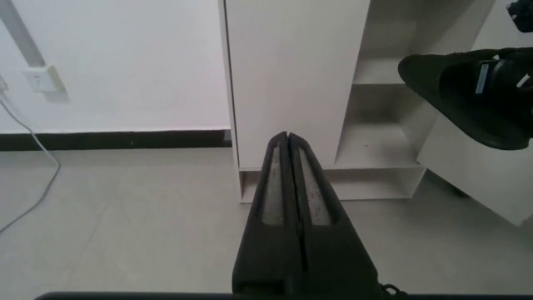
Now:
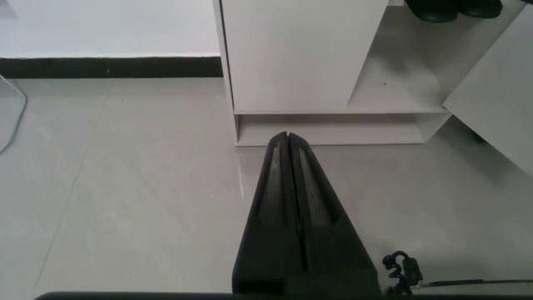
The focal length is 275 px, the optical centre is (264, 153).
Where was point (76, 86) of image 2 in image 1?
[103, 155]
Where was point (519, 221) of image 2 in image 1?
[510, 267]
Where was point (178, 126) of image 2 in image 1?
[189, 187]
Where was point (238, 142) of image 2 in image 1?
[242, 199]
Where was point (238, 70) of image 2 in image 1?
[242, 134]
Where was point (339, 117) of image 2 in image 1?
[331, 176]
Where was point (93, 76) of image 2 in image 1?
[119, 147]
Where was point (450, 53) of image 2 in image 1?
[414, 119]
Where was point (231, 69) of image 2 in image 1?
[237, 133]
